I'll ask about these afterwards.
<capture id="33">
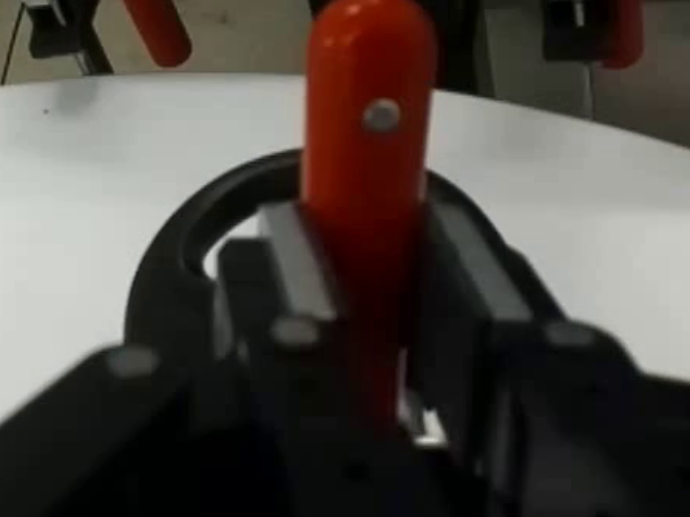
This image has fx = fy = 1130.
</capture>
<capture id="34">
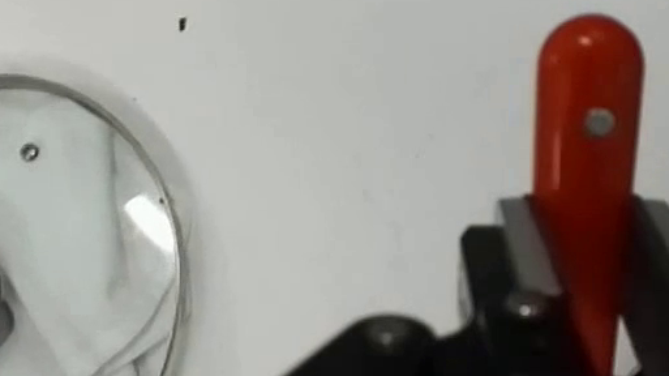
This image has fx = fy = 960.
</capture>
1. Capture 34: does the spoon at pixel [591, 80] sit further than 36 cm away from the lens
no
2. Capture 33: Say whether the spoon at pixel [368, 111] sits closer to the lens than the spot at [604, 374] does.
no
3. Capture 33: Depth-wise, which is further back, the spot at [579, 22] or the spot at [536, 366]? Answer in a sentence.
I'd go with the spot at [579, 22].
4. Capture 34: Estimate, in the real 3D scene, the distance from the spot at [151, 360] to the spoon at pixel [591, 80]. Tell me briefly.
Roughly 40.7 cm in a straight line.
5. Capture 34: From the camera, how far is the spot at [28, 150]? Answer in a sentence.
The camera is 53.3 cm from the spot at [28, 150].
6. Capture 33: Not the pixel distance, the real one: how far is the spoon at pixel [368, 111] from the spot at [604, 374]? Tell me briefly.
Looks like 4.7 cm.
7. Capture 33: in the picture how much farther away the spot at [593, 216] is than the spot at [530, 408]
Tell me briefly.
25.0 cm, approximately.
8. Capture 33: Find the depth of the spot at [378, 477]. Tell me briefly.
Somewhere near 10.2 cm.
